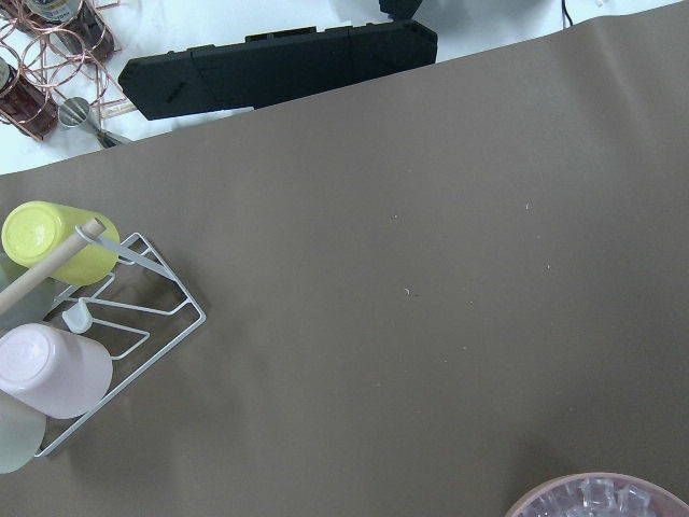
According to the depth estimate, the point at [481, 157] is 23 inches from the camera.
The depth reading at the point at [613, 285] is 21 inches.
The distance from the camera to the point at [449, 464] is 20 inches.
